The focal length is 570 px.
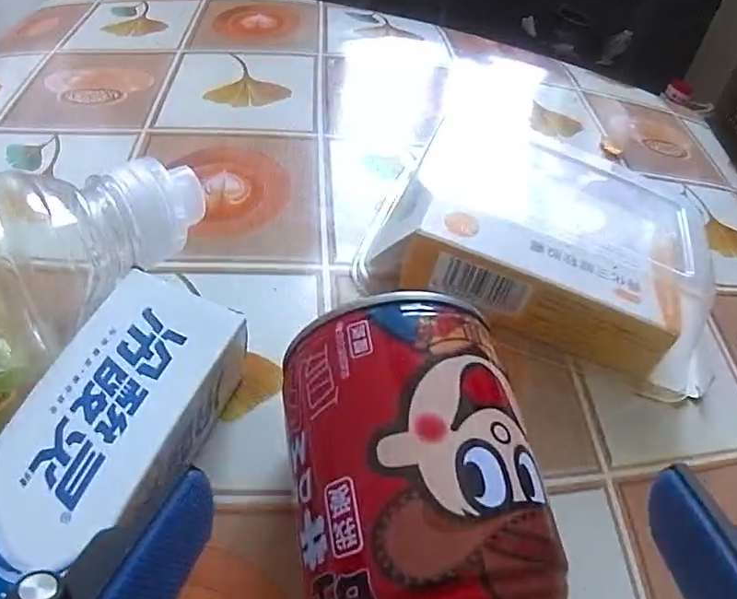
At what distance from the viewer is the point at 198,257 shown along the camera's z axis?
0.228m

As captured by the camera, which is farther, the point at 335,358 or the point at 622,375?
the point at 622,375

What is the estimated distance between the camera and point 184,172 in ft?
0.649

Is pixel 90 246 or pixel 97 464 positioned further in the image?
pixel 90 246

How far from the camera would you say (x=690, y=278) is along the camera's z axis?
22.7 centimetres

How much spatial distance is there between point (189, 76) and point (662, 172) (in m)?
0.315

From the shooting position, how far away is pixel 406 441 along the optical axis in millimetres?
118

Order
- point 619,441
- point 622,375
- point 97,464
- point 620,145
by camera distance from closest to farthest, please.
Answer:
1. point 97,464
2. point 619,441
3. point 622,375
4. point 620,145

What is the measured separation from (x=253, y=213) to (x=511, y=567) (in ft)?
0.630

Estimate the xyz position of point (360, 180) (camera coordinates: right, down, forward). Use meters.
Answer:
(-0.004, -0.059, 0.278)

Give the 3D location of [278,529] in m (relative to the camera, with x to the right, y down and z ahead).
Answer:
(-0.028, 0.070, 0.162)

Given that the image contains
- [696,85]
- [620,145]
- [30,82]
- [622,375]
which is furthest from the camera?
[696,85]

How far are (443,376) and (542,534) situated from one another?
43 millimetres

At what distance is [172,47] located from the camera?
0.345m

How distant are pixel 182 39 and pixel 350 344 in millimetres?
318

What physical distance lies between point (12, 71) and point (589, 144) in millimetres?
391

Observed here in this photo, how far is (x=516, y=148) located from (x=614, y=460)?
151 mm

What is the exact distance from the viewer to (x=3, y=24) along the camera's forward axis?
37.9 centimetres

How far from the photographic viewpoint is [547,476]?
0.186m

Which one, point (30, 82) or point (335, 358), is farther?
point (30, 82)

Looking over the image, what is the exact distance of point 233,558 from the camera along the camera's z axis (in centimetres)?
15.3

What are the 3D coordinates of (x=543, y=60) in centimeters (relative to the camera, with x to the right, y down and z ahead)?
(14.0, -19.8, 42.1)

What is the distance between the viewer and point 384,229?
248mm
